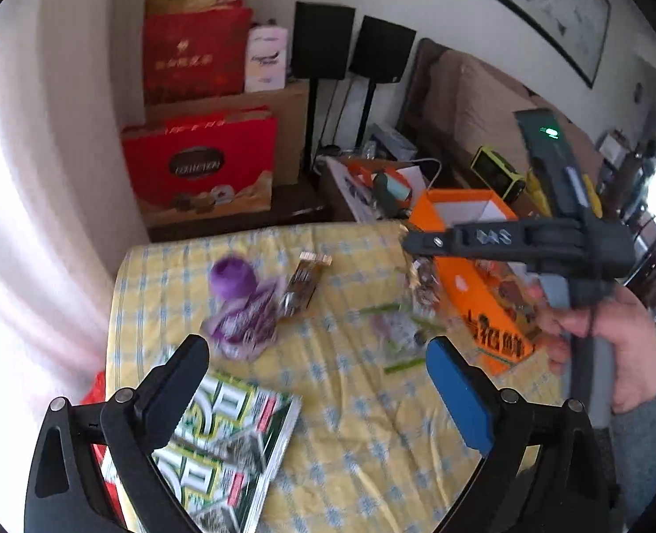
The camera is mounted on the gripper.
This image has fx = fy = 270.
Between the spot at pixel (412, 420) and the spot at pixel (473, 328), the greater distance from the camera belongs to the spot at pixel (473, 328).
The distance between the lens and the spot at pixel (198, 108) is 45.2 centimetres.
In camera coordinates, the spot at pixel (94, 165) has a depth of 24.0 centimetres.
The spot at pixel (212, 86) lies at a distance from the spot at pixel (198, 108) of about 5.7 centimetres.
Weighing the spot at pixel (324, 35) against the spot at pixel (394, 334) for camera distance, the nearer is the spot at pixel (394, 334).
